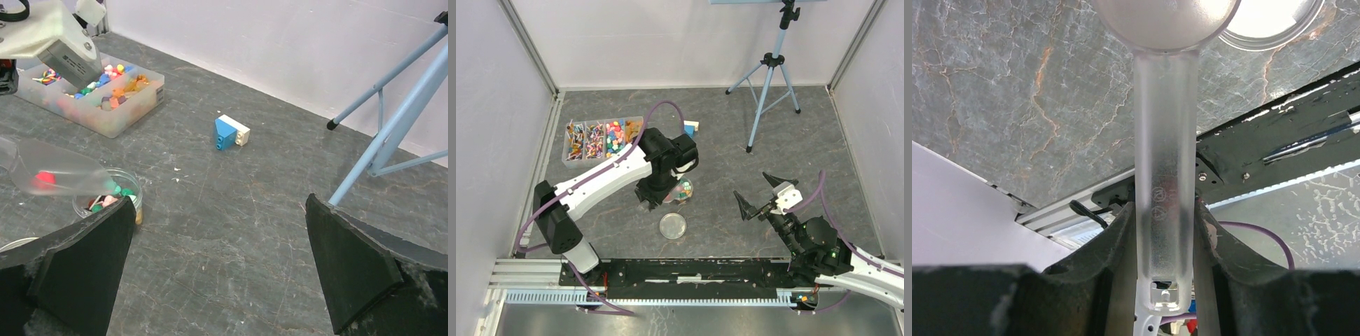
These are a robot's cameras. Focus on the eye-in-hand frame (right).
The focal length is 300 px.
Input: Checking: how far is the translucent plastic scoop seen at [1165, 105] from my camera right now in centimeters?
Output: 11.2 centimeters
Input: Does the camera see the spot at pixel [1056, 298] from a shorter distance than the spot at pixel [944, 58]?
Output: yes
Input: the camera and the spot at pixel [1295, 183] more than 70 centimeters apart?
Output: no
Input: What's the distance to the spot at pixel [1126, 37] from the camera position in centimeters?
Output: 10.7 centimeters
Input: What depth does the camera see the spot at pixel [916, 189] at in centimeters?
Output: 51.5 centimeters
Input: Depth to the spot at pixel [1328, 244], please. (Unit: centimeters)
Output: 46.2 centimeters
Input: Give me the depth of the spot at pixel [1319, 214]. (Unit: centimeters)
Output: 40.3 centimeters
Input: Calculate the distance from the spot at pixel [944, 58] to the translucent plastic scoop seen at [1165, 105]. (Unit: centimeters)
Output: 30.6 centimeters
